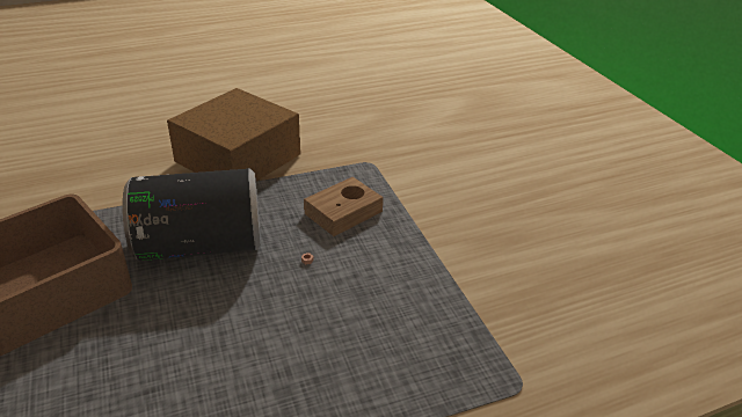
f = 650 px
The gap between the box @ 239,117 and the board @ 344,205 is 0.076m.
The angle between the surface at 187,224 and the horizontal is 66 deg.
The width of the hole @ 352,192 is 0.023m.
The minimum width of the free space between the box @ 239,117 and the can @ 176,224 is 0.041m.
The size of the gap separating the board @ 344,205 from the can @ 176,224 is 0.045m.
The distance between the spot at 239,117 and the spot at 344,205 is 0.161m.
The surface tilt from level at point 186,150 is 90 deg.
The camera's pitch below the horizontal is 37 deg.
